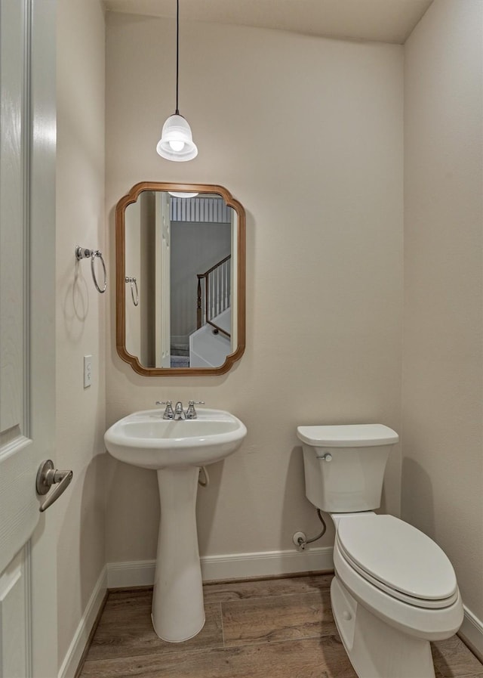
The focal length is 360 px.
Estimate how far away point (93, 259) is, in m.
1.357
